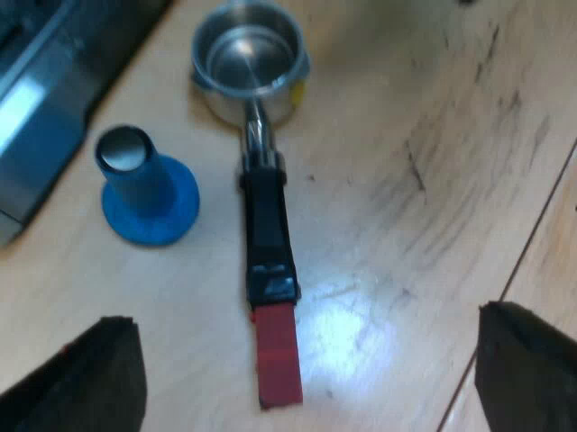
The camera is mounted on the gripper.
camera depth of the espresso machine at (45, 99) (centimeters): 26
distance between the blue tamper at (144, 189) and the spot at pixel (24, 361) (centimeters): 11
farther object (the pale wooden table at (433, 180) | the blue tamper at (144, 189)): pale wooden table
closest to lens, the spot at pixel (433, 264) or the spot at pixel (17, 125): spot at pixel (17, 125)
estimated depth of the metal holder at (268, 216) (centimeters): 28
